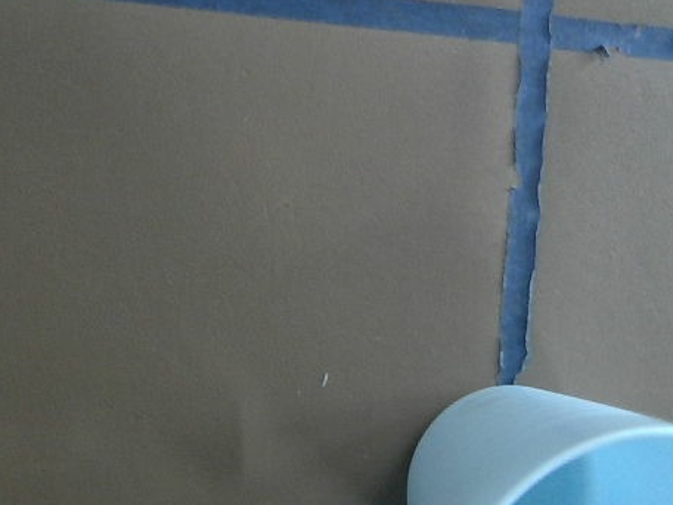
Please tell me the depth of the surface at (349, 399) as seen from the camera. 19.9cm
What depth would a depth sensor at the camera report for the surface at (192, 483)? 19.6cm
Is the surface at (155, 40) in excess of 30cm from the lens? no
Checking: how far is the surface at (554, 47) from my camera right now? 20.0cm
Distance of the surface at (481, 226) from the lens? 20.0cm
